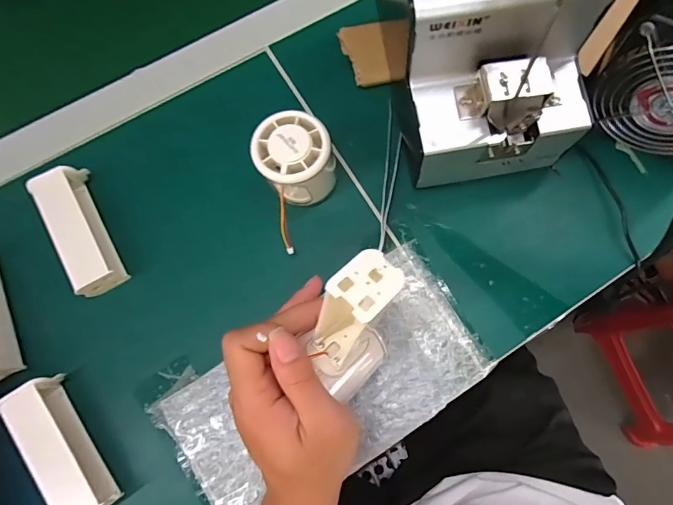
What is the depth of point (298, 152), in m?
0.32
